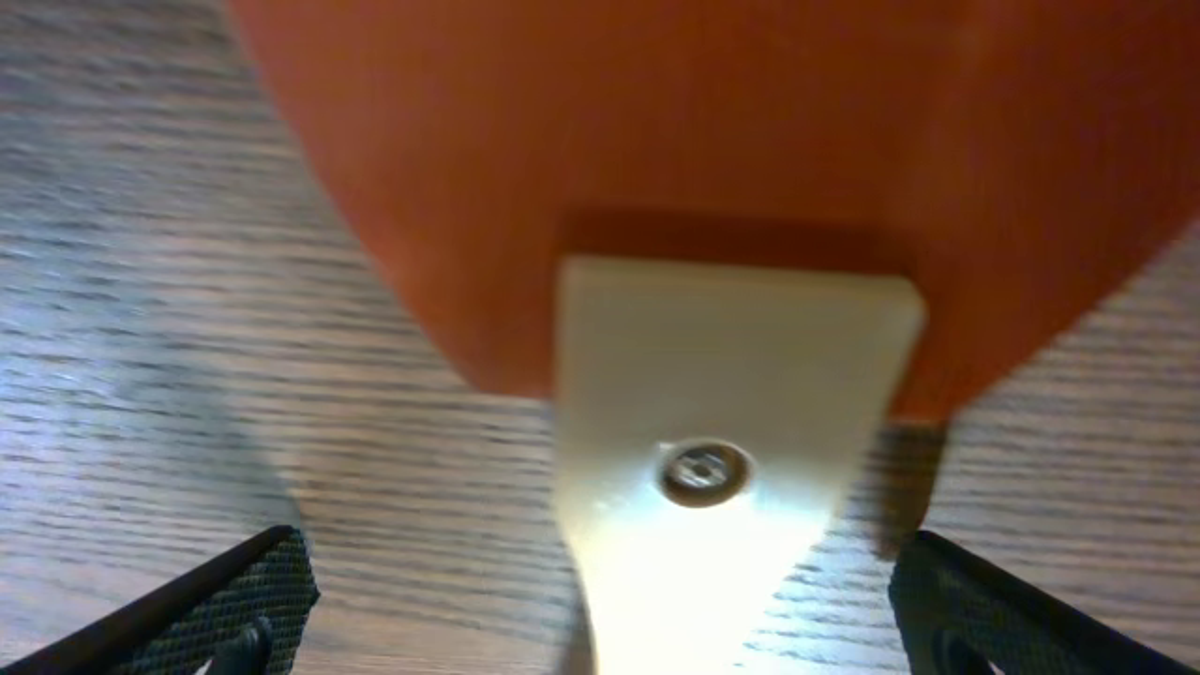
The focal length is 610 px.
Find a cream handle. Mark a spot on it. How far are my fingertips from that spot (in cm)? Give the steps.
Where the fingertips would meet: pixel (593, 559), depth ≈ 9.5 cm
Cream handle: pixel (734, 375), depth ≈ 5.9 cm
Forward = object depth - fingertip depth = 5.9 - 9.5 = -3.6 cm
Right of the fingertips ≈ 1.4 cm
Down from the fingertips ≈ -3.1 cm
Total distance = √(forward² + right² + down²) = √((-3.6)² + 1.4² + (-3.1)²) = 5.0 cm
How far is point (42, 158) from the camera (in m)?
0.067
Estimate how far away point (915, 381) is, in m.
0.063
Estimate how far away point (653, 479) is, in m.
0.067
